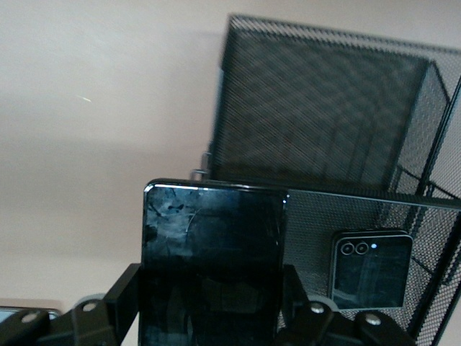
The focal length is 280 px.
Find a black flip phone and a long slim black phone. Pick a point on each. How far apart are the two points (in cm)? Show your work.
Black flip phone: at (370, 259), depth ≈ 26.0 cm
Long slim black phone: at (213, 234), depth ≈ 14.0 cm
Offset in the image plane ≈ 14.8 cm
Depth offset = 26.0 − 14.0 = 12.0 cm
Total distance = √(offset in the image plane² + depth offset²) = √(14.8² + 12.0²) = 19.1 cm
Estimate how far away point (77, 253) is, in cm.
41.3
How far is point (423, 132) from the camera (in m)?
0.331
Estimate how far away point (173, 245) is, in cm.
14.0
